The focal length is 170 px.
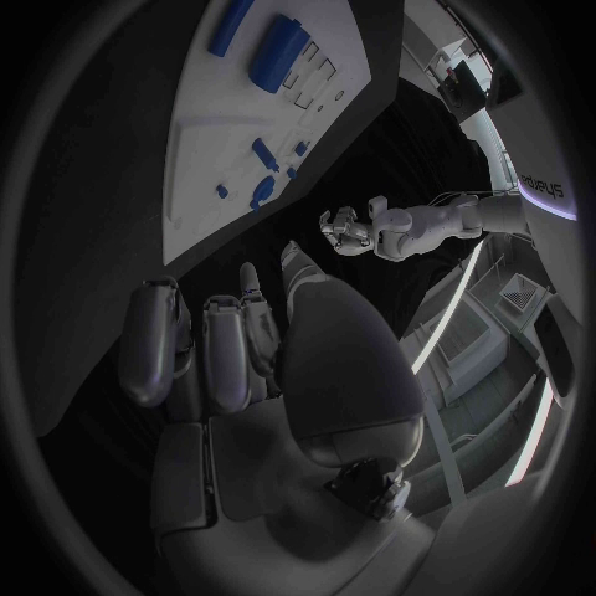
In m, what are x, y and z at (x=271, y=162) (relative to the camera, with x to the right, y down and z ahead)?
(-0.030, -0.142, 0.190)

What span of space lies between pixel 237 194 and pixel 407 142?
1308 millimetres

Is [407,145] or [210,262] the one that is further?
[407,145]

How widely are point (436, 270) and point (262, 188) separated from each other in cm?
144.5

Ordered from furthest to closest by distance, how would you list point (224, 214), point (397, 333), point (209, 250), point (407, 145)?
1. point (397, 333)
2. point (407, 145)
3. point (209, 250)
4. point (224, 214)

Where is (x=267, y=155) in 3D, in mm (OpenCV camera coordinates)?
(-35, -149, 188)

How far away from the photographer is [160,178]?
0.130 m

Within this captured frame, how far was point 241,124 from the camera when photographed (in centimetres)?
14.5

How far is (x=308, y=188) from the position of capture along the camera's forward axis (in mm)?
757

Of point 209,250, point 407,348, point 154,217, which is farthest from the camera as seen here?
point 407,348

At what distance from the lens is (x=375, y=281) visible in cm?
107.9

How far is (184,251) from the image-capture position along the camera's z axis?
27.5 centimetres

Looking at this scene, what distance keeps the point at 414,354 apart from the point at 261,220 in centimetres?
236.0

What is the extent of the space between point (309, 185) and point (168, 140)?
2.371 ft

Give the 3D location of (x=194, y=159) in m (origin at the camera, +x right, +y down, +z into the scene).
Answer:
(-0.104, -0.115, 0.133)

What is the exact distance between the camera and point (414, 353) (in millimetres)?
1905

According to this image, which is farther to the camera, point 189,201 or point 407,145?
point 407,145

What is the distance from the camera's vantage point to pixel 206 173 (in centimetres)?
16.3

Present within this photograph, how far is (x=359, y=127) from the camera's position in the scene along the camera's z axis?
1.557 feet

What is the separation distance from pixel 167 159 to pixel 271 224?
1.710 feet

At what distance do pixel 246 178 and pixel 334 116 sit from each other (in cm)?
24.7

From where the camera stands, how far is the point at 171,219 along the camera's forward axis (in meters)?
0.167
